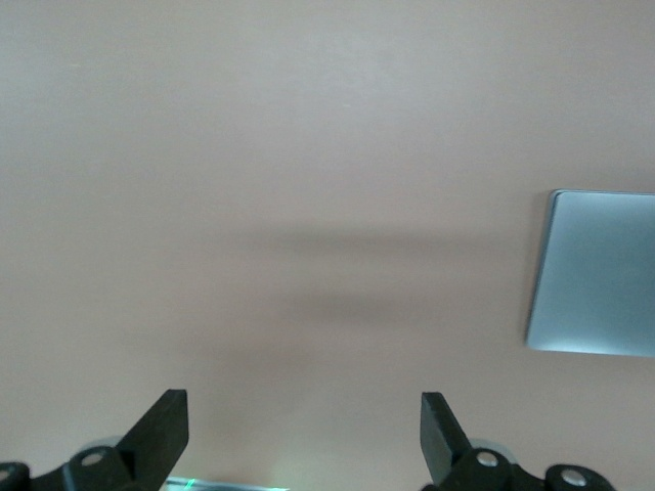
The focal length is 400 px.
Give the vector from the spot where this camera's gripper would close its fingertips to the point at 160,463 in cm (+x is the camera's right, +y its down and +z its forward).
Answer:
(-4.5, 0.7, -3.7)

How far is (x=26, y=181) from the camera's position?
1.682ft

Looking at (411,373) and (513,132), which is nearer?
(513,132)

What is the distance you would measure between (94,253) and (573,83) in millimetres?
630

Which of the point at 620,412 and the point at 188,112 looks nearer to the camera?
the point at 188,112

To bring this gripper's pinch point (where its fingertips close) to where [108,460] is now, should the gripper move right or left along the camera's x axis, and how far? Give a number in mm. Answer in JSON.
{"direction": "left", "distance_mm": 47}

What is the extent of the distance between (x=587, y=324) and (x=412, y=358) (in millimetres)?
230

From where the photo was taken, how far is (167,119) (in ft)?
1.577

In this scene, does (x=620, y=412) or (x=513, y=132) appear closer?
(x=513, y=132)

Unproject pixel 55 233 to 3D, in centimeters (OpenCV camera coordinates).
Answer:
(-37.0, -2.2, 53.0)

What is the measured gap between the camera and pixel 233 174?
0.494m

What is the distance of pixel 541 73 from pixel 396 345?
14.72 inches

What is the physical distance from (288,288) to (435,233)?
20.4 cm

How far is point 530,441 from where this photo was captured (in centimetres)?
56.6

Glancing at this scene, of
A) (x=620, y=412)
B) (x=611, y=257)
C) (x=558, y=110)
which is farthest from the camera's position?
(x=620, y=412)

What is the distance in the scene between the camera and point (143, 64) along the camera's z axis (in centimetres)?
46.6

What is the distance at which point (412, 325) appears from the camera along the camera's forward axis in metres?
0.532

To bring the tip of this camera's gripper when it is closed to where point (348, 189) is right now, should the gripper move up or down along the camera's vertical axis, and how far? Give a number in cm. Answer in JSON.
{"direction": "up", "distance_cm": 13.6}

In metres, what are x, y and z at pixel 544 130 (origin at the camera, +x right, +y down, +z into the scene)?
(0.249, -0.139, 0.458)

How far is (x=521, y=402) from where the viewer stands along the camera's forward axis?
0.551 m

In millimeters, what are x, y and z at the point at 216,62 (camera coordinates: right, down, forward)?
(-133, -219, 460)

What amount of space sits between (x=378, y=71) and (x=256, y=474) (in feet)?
1.973

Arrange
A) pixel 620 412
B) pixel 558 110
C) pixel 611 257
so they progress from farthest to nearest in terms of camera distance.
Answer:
1. pixel 620 412
2. pixel 611 257
3. pixel 558 110

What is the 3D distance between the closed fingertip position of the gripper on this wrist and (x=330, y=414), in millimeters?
449

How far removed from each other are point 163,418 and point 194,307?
438 mm

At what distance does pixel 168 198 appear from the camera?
1.663 feet

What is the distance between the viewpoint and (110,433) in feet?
2.004
